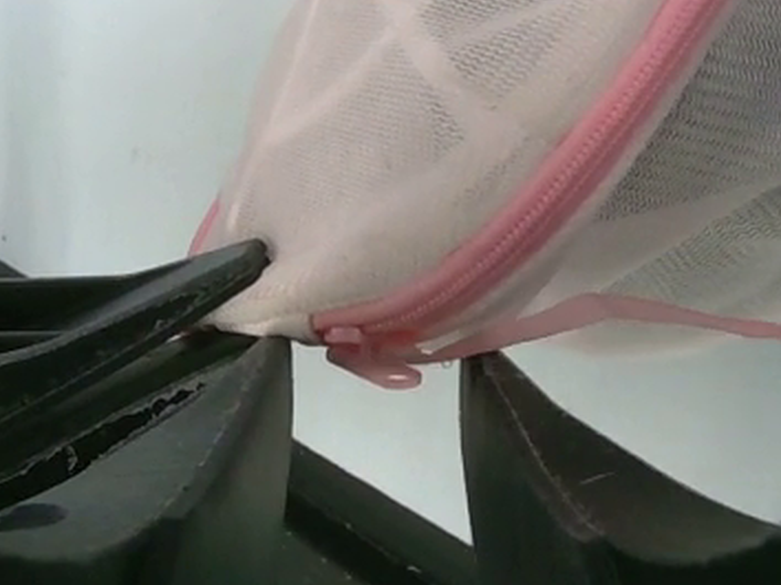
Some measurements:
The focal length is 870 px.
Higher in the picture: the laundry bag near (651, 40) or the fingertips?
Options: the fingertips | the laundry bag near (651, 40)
the laundry bag near (651, 40)
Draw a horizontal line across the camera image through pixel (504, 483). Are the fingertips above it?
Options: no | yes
yes
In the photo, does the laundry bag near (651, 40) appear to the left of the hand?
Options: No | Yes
No
